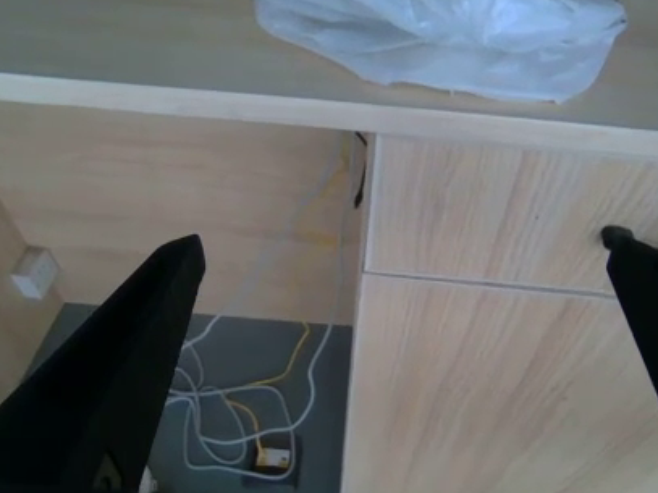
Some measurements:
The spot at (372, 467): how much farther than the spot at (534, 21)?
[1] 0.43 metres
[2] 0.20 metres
[1] 0.43 metres
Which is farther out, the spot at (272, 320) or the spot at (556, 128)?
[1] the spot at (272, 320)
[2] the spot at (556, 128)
[1] the spot at (272, 320)
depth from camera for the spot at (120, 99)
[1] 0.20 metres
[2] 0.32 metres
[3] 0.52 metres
[2] 0.32 metres
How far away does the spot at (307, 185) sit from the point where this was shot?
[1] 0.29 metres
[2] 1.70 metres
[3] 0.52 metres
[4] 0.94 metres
[4] 0.94 metres
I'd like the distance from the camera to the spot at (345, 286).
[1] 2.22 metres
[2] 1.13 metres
[2] 1.13 metres
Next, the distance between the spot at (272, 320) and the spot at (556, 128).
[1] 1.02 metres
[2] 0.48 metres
[1] 1.02 metres
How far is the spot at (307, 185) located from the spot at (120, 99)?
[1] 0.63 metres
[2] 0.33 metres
[1] 0.63 metres
